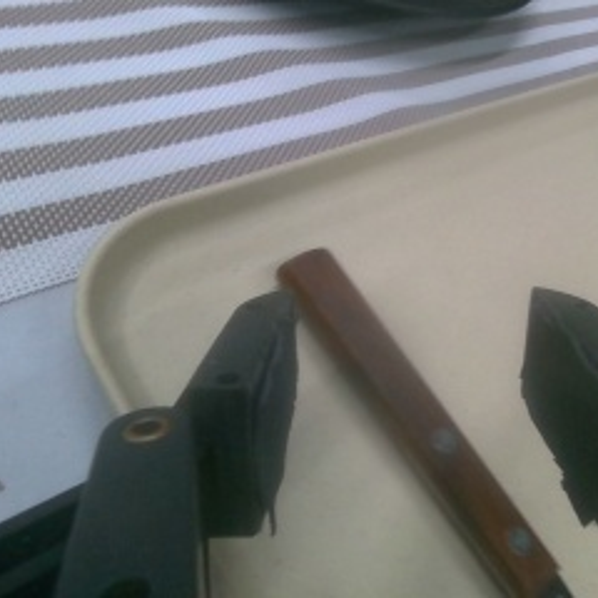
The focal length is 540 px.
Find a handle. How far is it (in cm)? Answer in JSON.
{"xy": [417, 417], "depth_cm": 13.2}
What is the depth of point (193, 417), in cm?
7.1
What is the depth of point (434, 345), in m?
0.156
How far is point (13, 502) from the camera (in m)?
0.108
